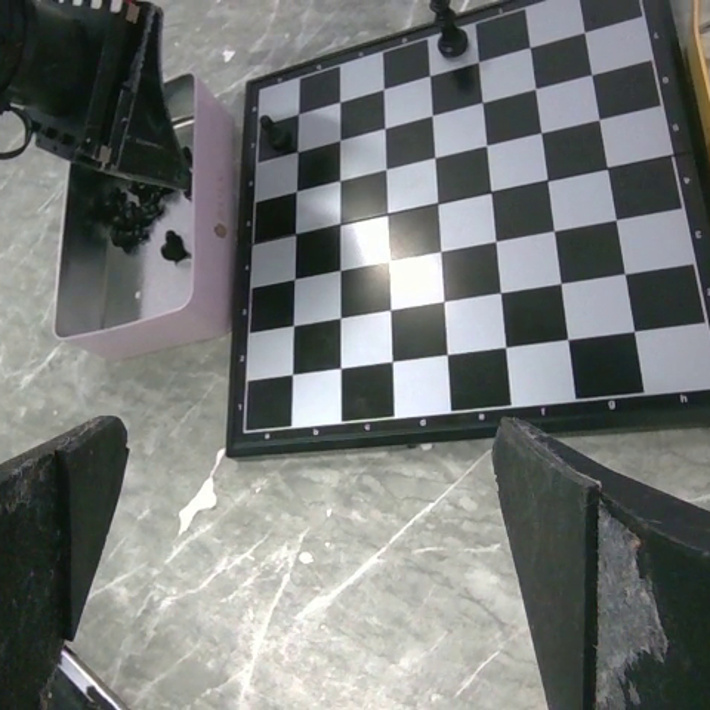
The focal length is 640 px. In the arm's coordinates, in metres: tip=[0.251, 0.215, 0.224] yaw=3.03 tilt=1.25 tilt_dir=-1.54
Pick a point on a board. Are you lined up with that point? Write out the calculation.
Board: at (484, 266)
Going straight down, the gripper lands at: (482, 520)
Offset right in the picture: about 0.015 m
Offset up in the picture: about 0.137 m
Picture right, in the arm's axes = (cos(yaw), sin(yaw)) = (cos(3.03), sin(3.03)) = (-0.994, 0.111)
Picture up, in the arm's axes = (-sin(yaw), cos(yaw)) = (-0.111, -0.994)
Move = offset right * picture right + offset up * picture up = 0.015 * (-0.994, 0.111) + 0.137 * (-0.111, -0.994) = (-0.030, -0.135) m
Goal = tip + move = (0.251, 0.215) + (-0.030, -0.135) = (0.221, 0.080) m
Length of the move = sqrt((-0.030)^2 + (-0.135)^2) = 0.138 m
Lined up (within 0.02 m)? 0.138 >= 0.02, so no
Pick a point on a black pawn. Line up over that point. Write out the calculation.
Black pawn: at (175, 252)
Going straight down, the gripper lands at: (482, 520)
Offset right in the picture: about -0.206 m
Offset up in the picture: about 0.197 m
Picture right, in the arm's axes = (cos(yaw), sin(yaw)) = (cos(3.03), sin(3.03)) = (-0.994, 0.111)
Picture up, in the arm's axes = (-sin(yaw), cos(yaw)) = (-0.111, -0.994)
Move = offset right * picture right + offset up * picture up = -0.206 * (-0.994, 0.111) + 0.197 * (-0.111, -0.994) = (0.183, -0.219) m
Goal = tip + move = (0.251, 0.215) + (0.183, -0.219) = (0.434, -0.004) m
Length of the move = sqrt(0.183^2 + (-0.219)^2) = 0.285 m
Lined up before the move (within 0.02 m)? 0.285 >= 0.02, so no
